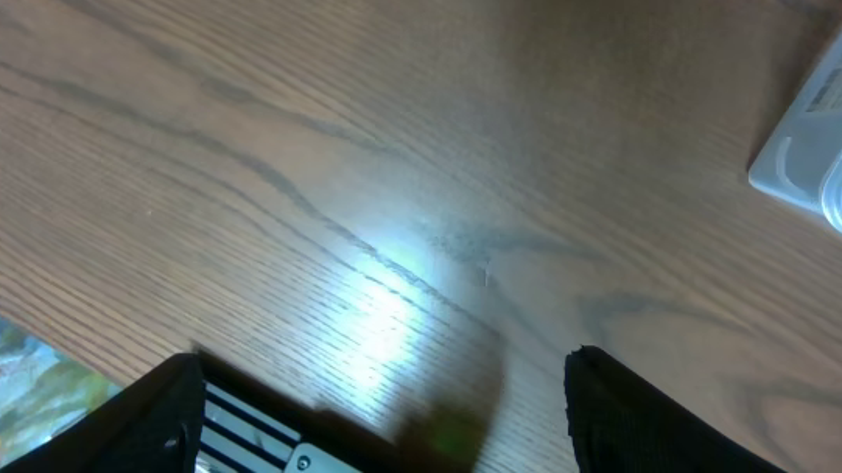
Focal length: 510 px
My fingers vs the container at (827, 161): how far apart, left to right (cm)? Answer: For the container at (827, 161): 19 centimeters right.
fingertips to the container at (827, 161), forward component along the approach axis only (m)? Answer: Roughly 0.14 meters ahead of the tips.
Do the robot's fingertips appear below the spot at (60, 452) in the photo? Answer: No.
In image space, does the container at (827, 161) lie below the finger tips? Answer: No.
